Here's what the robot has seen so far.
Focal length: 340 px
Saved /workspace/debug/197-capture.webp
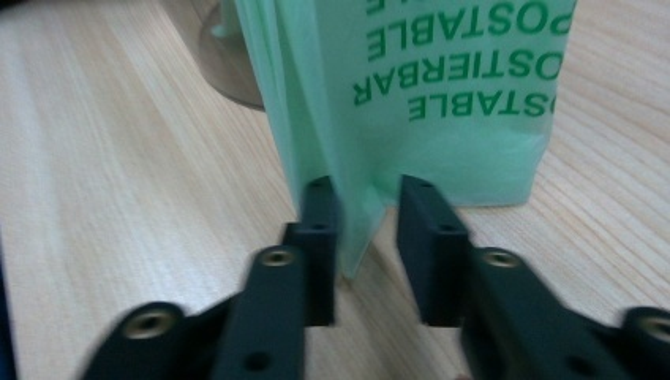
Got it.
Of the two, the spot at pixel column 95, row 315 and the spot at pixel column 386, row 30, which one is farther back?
spot at pixel column 95, row 315
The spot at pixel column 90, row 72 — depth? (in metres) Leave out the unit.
0.197
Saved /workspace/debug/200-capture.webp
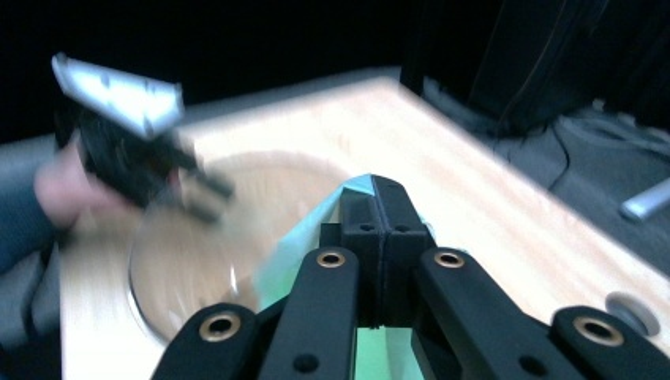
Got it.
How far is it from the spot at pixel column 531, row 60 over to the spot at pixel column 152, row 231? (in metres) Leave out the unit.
1.516
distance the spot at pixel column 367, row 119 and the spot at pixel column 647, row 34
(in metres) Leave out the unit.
1.818
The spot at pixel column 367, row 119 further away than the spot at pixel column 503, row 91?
no
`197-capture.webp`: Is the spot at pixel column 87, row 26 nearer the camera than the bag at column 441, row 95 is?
no
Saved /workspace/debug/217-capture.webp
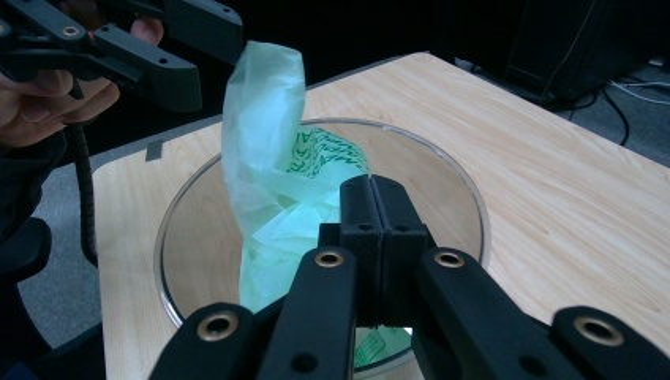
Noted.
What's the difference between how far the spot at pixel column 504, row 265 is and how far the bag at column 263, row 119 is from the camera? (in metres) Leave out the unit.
0.165
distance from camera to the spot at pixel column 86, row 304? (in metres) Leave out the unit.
1.019
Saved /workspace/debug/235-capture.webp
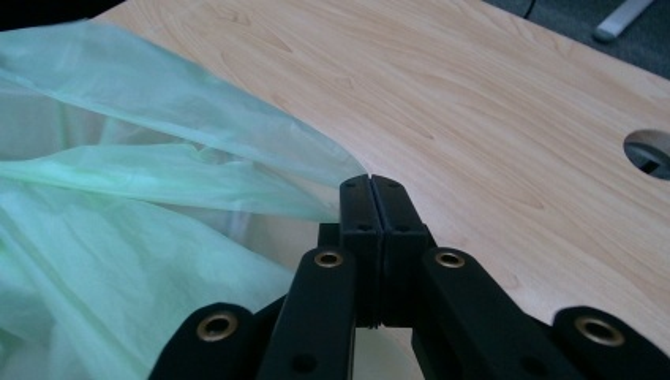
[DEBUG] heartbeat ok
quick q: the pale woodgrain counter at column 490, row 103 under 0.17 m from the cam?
no
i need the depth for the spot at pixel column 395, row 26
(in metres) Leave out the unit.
0.368
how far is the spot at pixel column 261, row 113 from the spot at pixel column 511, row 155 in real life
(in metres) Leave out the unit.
0.218
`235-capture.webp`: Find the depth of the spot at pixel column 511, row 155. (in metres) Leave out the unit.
0.277
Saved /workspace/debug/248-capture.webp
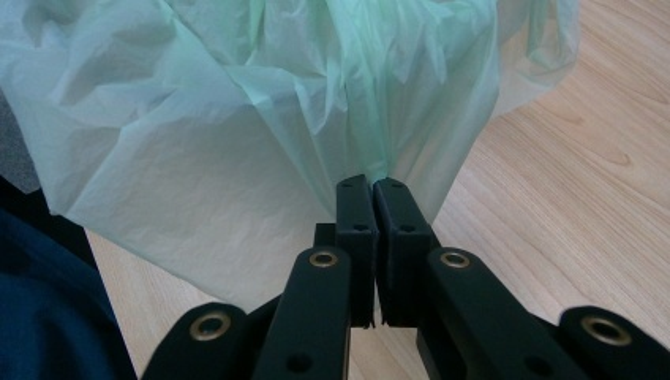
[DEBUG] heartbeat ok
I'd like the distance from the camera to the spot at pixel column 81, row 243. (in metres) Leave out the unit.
0.305
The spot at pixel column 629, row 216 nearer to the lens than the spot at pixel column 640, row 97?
yes
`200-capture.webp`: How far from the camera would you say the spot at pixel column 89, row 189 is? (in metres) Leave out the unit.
0.317
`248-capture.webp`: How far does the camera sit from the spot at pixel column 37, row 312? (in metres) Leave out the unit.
0.250
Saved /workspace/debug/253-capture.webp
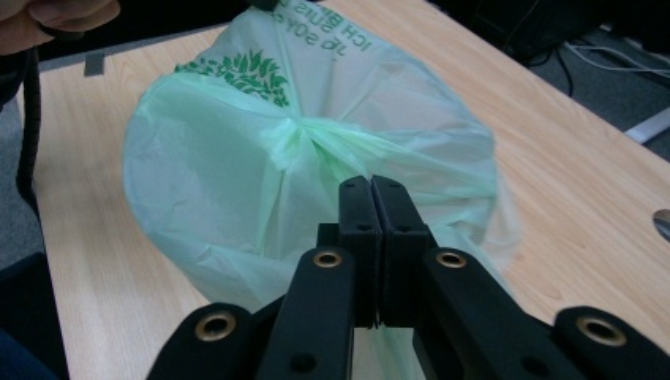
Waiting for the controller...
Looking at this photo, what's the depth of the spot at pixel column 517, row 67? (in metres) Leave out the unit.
0.491
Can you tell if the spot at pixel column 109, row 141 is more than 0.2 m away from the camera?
yes
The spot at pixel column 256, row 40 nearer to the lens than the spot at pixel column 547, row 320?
yes
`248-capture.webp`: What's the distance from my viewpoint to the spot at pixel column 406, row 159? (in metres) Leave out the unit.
0.142
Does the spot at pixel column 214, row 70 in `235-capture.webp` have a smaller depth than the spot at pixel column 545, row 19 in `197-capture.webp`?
no
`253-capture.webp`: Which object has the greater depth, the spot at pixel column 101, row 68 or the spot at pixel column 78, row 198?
spot at pixel column 101, row 68
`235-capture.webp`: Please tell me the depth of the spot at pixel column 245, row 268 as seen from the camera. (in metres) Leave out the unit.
0.240
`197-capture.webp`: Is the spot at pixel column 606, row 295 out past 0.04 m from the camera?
yes
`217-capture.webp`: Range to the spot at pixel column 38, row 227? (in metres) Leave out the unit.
0.399
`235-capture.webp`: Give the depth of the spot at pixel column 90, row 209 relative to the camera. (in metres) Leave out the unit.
0.259
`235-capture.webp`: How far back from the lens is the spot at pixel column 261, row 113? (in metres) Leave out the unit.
0.315
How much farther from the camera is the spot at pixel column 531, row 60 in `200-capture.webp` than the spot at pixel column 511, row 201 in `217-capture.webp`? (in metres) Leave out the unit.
0.959
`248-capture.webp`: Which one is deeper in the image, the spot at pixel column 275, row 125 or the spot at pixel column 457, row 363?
spot at pixel column 275, row 125
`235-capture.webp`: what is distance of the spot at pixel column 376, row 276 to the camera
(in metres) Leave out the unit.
0.081
